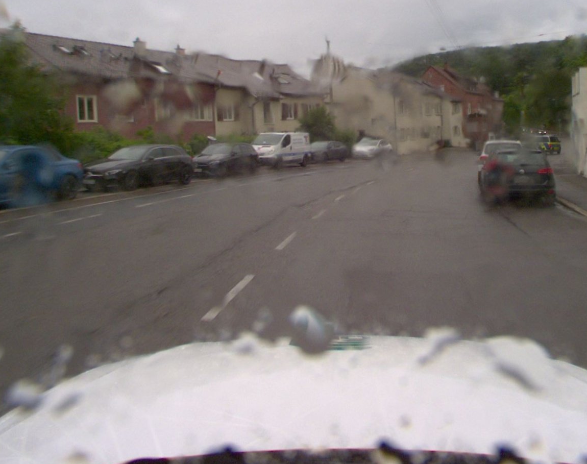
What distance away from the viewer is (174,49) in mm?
36680

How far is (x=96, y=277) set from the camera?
6041 mm

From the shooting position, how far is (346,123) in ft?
163

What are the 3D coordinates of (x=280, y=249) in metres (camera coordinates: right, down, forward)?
(-0.17, 0.22, 7.46)

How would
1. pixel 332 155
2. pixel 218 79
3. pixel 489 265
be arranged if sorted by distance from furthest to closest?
1. pixel 218 79
2. pixel 332 155
3. pixel 489 265

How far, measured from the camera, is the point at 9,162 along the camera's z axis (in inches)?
449

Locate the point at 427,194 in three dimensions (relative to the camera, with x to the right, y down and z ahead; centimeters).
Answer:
(415, -115, 1501)

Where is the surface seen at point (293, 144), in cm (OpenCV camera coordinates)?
(2, -481, 2692)

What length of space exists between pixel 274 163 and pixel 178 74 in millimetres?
12521

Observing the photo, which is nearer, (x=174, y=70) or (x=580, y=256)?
(x=580, y=256)

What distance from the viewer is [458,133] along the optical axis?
6072 centimetres

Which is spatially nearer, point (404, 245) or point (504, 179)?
point (404, 245)

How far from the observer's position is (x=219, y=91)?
35027 mm

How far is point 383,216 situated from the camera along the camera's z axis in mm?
10553

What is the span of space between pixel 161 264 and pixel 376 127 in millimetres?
37473

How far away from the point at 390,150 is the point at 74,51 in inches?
941

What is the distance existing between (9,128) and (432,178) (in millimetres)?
15747

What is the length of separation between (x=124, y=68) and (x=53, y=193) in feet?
63.8

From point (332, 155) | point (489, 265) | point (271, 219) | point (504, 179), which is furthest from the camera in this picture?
point (332, 155)

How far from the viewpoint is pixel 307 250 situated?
738 cm

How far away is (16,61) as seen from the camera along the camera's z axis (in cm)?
1600

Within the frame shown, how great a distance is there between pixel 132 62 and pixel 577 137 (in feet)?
87.2

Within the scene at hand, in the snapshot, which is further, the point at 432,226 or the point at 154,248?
the point at 432,226
